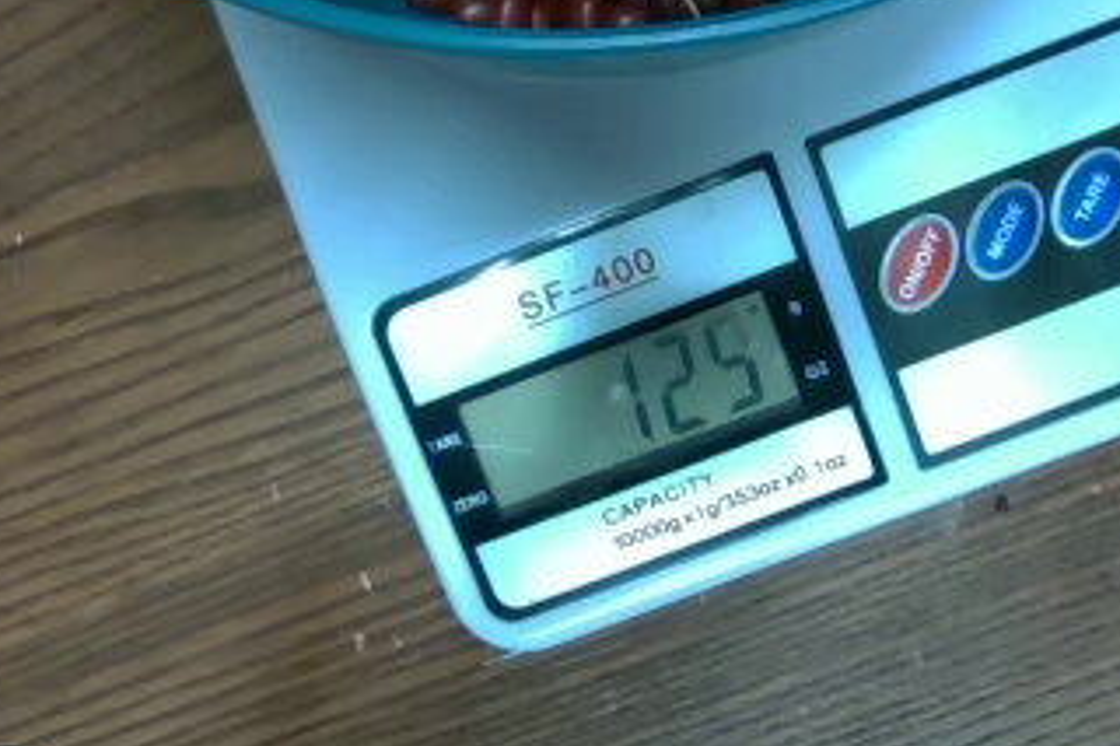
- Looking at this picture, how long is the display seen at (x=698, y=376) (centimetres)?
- approx. 5.1 cm
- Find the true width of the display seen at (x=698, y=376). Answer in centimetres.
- approx. 1.8 cm
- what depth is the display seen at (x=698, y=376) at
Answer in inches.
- approx. 7.2 in
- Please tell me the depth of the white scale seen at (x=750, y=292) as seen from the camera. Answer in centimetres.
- approx. 18.0 cm
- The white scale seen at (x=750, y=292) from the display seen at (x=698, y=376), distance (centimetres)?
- approx. 1.6 cm
